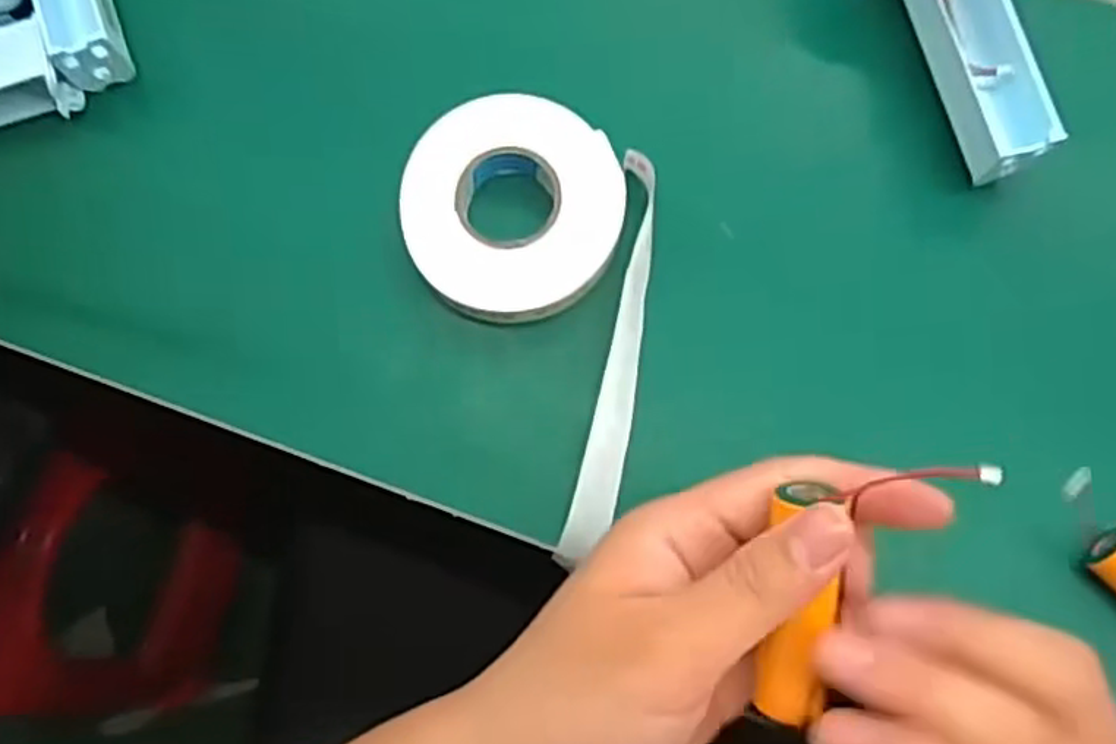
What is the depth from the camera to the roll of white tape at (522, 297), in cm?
36.7
